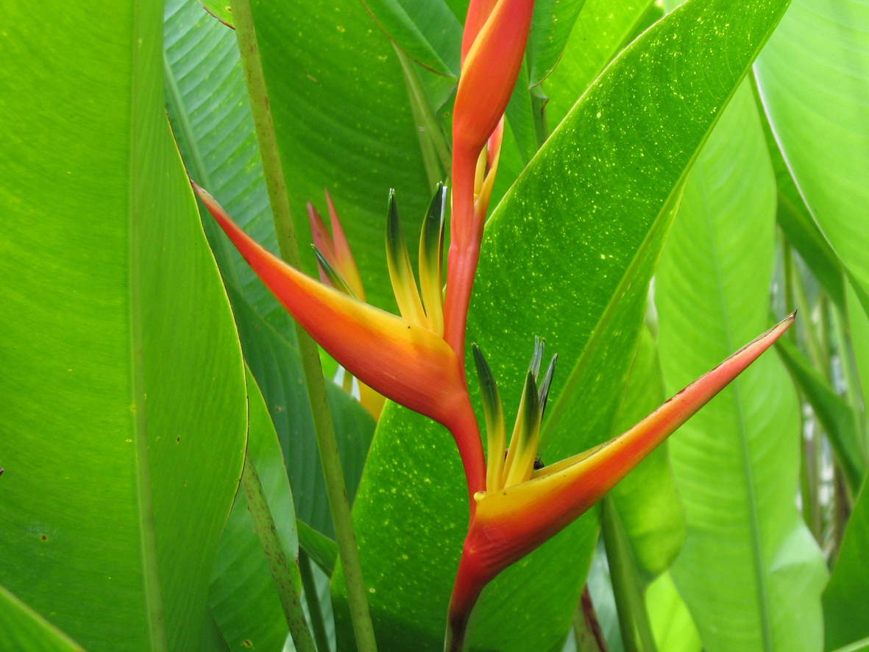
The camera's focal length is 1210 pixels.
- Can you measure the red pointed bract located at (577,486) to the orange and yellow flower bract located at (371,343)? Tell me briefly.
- Around 0.090 m.
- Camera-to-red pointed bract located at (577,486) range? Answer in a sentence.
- It's roughly 0.433 m from the lens.
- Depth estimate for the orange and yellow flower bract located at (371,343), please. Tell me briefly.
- About 0.437 m from the camera.
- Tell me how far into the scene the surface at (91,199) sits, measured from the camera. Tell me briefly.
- About 0.454 m.
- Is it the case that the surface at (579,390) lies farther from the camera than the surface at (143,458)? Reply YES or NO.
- YES
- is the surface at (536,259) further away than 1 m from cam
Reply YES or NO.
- NO
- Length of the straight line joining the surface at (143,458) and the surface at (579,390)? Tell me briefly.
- Approximately 0.206 m.
